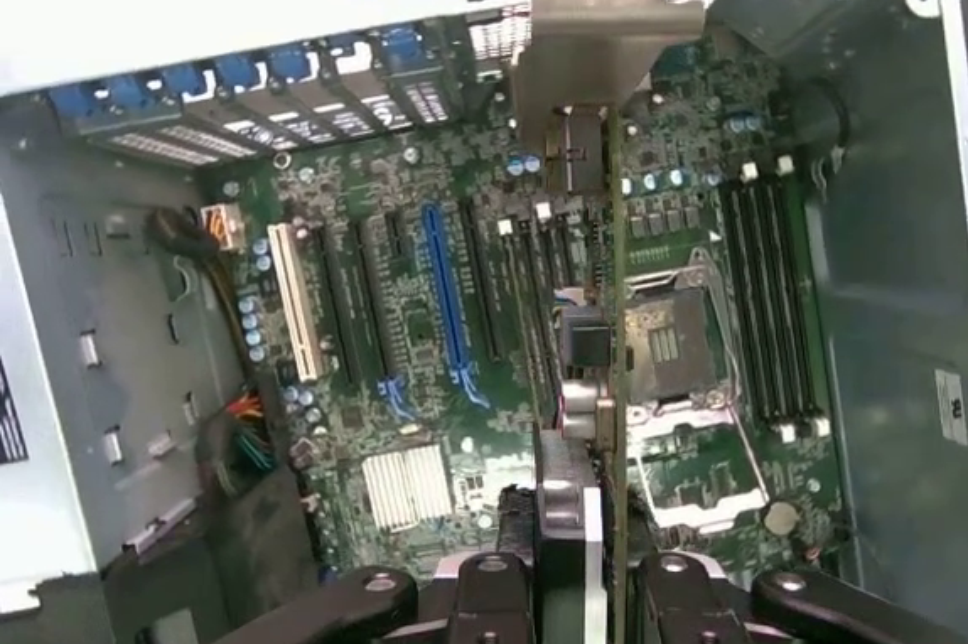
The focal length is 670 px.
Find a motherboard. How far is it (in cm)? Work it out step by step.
Pixel: (414, 268)
Edge pixels: (283, 402), (811, 289)
Size in the image = sqrt((811 - 283)^2 + (402 - 289)^2) = 540 px
Real size: about 30.4 cm
Depth = focal length * real size / size in the image = 670 * 30.4 / 540 = 37.7 cm
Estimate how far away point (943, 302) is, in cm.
25.6
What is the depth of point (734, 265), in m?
0.374
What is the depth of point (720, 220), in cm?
37.4
